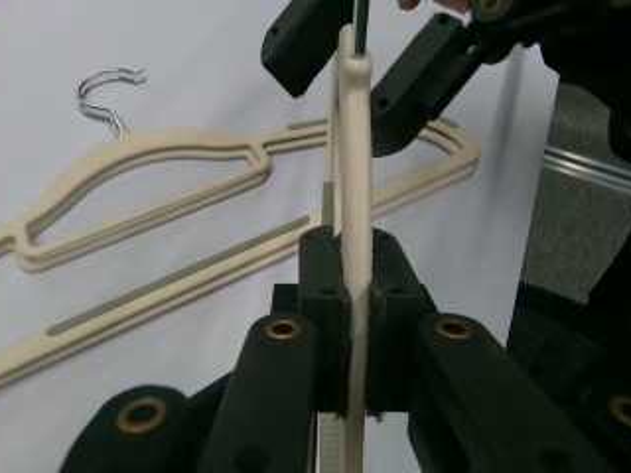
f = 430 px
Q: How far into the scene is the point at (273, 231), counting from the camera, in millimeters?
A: About 254 millimeters.
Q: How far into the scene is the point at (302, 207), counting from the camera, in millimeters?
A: About 269 millimeters.
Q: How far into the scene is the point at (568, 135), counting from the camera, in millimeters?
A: About 1228 millimeters.
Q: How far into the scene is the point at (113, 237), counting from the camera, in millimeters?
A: About 248 millimeters.
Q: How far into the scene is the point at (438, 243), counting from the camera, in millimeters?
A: About 258 millimeters.
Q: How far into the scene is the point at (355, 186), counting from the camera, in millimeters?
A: About 84 millimeters.
